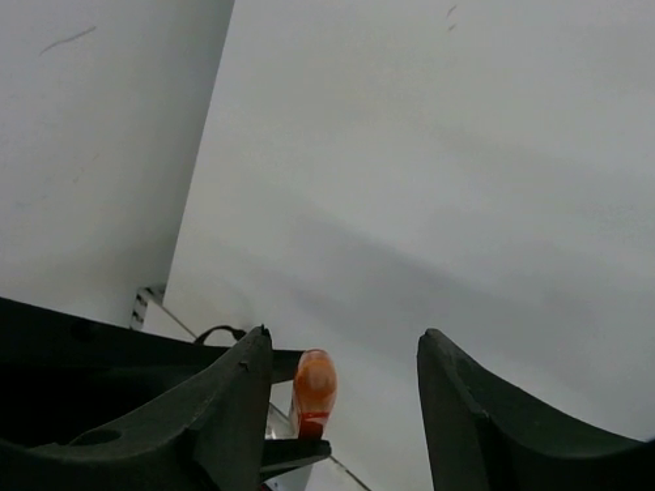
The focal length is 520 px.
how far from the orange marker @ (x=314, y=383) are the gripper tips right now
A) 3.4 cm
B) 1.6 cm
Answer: B
